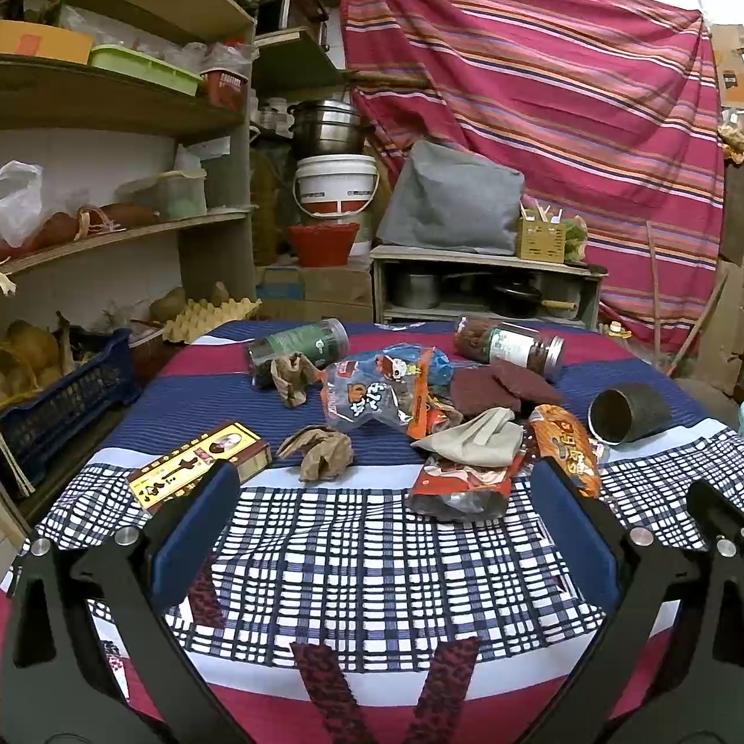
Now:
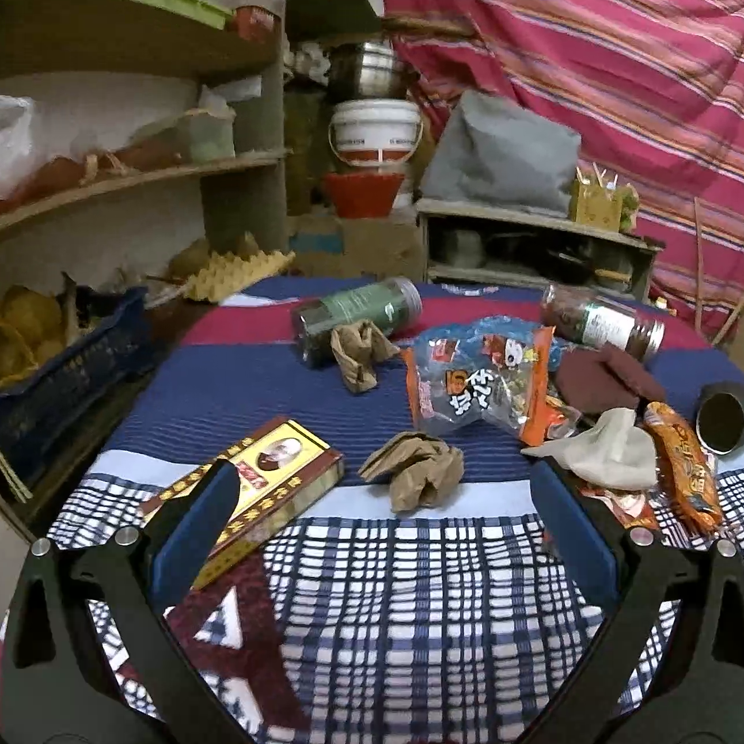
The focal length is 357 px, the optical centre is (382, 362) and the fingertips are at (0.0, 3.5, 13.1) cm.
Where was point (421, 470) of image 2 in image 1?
[318, 449]
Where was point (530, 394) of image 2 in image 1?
[413, 399]
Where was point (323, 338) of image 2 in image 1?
[266, 367]
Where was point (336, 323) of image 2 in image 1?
[275, 355]
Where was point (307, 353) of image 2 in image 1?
[254, 379]
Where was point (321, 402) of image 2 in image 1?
[264, 414]
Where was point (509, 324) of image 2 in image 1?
[406, 349]
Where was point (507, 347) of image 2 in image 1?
[394, 364]
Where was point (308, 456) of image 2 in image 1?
[244, 444]
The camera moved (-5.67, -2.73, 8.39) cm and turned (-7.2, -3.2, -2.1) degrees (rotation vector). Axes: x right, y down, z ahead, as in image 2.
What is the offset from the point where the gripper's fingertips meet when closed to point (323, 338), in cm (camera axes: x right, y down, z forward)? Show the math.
Match in image 1: (266, 367)
Lens distortion: too large to triangulate
Depth ≈ 30.7 cm
Right of the camera = (x - centre x) * depth / focal length = (323 - 382) * 30.7 / 357 = -5.1 cm
Down from the camera = (y - centre y) * depth / focal length = (338 - 362) * 30.7 / 357 = -2.1 cm
Offset = (right, down, depth) - fingertips = (-5.1, -2.1, 30.7) - (0.0, 3.5, 13.1) = (-5.1, -5.6, 17.6) cm
Would closing now pinch that exact spot? no
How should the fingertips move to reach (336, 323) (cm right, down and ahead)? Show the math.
Match in image 1: (275, 355)
Lens distortion: too large to triangulate
Depth ≈ 31.0 cm
Right of the camera ≈ -4.1 cm
Down from the camera ≈ -3.5 cm
Offset = (right, down, depth) - fingertips = (-4.1, -3.5, 31.0) - (0.0, 3.5, 13.1) = (-4.1, -7.0, 17.9) cm
Would closing now pinch that exact spot? no
